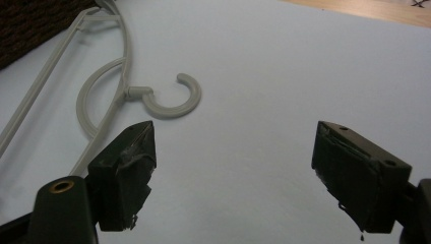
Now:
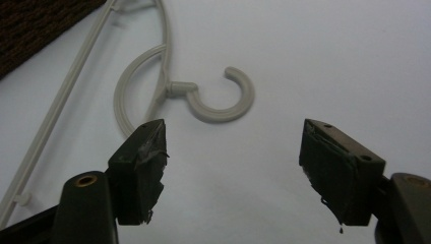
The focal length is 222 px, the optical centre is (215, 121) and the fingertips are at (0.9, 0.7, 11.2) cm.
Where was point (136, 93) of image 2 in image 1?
[98, 98]
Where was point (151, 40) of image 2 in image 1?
[114, 54]
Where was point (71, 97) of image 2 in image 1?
[36, 104]
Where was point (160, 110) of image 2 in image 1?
[119, 111]
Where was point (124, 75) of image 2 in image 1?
[86, 84]
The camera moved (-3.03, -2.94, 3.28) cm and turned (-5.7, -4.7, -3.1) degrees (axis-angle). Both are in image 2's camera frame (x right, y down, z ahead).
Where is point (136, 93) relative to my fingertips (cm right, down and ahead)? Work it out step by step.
Same point in image 1: (98, 98)
Lens distortion: small
Without the rotation = (98, 98) rotated by (5.7, 4.7, 3.1) degrees = (121, 71)
Shift in y = 71 − 93 = -22 px
Pixels from centre = 71 − 121 = -50 px
Depth = (focal length × move down − pixels from centre × move ahead) ÷ shift = (222 × (-2.94) − (-50) × 3.28) ÷ (-22) = (-652.68 − (-164)) ÷ (-22) = -488.68 ÷ (-22) = 22.2 cm
Right of the camera = (x − centre x) × depth ÷ focal length = (136 − 215) × 22.2 ÷ 222 = -7.9 cm
Down from the camera = (y − centre y) × depth ÷ focal length = (93 − 121) × 22.2 ÷ 222 = -2.8 cm
From the fingertips = (right, down, depth) − fingertips = (-7.9, -2.8, 22.2) − (0.9, 0.7, 11.2) = (-8.8, -3.5, 11.0) cm
Between the fingers? no
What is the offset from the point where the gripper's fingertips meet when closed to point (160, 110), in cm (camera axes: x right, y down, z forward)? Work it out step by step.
Same point in image 1: (119, 111)
Lens distortion: small
Without the rotation = (119, 111) rotated by (5.7, 4.7, 3.1) degrees = (140, 85)
Shift in y = 85 − 110 = -25 px
Pixels from centre = 85 − 121 = -36 px
Depth = (focal length × move down − pixels from centre × move ahead) ÷ shift = (222 × (-2.94) − (-36) × 3.28) ÷ (-25) = (-652.68 − (-118.08)) ÷ (-25) = -534.6 ÷ (-25) = 21.4 cm
Right of the camera = (x − centre x) × depth ÷ focal length = (160 − 215) × 21.4 ÷ 222 = -5.3 cm
Down from the camera = (y − centre y) × depth ÷ focal length = (110 − 121) × 21.4 ÷ 222 = -1.1 cm
From the fingertips = (right, down, depth) − fingertips = (-5.3, -1.1, 21.4) − (0.9, 0.7, 11.2) = (-6.2, -1.8, 10.2) cm
Between the fingers? no
